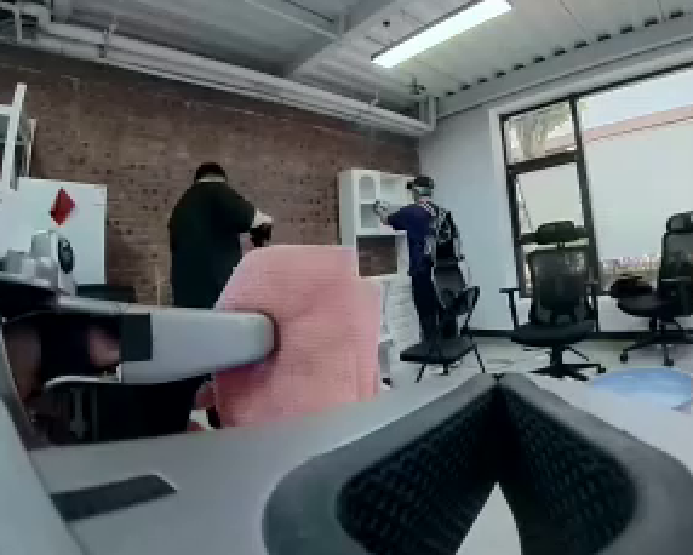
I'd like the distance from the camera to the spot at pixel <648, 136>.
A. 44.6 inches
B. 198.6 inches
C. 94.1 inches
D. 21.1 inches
C.
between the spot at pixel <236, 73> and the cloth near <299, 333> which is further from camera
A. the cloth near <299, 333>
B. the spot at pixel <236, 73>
B.
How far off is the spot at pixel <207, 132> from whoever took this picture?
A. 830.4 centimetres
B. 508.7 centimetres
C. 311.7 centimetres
C.
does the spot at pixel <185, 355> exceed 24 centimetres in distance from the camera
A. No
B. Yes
A.
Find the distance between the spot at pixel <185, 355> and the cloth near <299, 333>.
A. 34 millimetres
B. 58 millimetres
B.
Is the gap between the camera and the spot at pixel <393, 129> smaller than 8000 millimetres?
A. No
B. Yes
B.
